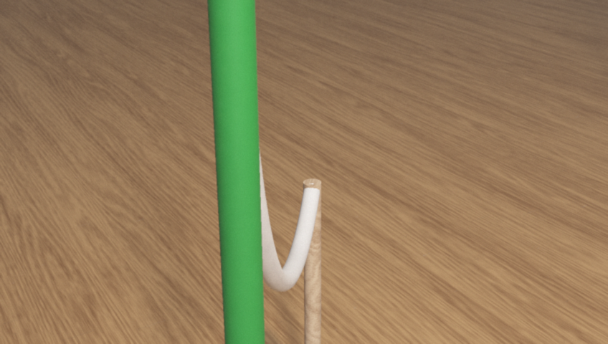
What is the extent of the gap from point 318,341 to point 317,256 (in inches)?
2.99

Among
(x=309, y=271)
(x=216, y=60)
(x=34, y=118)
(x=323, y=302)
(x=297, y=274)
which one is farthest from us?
(x=34, y=118)

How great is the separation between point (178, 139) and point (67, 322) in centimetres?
48.2

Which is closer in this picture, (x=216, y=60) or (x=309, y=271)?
(x=216, y=60)

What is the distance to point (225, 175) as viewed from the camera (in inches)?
13.84

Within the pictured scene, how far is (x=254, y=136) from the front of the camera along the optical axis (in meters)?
0.35

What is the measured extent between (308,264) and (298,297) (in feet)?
0.65

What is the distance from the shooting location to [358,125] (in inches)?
50.26

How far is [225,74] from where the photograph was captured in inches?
13.15

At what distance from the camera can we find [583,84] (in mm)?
1465

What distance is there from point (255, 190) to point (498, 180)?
30.42 inches

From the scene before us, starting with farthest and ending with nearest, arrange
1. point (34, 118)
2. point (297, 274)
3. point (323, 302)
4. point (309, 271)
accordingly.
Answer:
point (34, 118)
point (323, 302)
point (309, 271)
point (297, 274)

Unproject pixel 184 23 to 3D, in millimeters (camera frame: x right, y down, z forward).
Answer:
(-271, -337, 1915)

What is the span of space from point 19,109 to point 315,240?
882 millimetres

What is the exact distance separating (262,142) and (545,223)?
16.90 inches

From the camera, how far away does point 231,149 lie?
1.135 feet

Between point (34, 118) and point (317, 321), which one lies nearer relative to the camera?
point (317, 321)

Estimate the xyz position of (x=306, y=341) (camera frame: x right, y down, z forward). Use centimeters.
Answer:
(0.2, 13.3, 66.2)

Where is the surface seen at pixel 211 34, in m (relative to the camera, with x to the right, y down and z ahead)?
(-0.036, -0.054, 0.331)

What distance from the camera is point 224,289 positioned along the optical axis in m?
0.38

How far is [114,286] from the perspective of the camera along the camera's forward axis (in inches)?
33.27

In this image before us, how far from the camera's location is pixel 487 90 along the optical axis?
1.43 metres

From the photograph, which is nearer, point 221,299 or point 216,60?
point 216,60
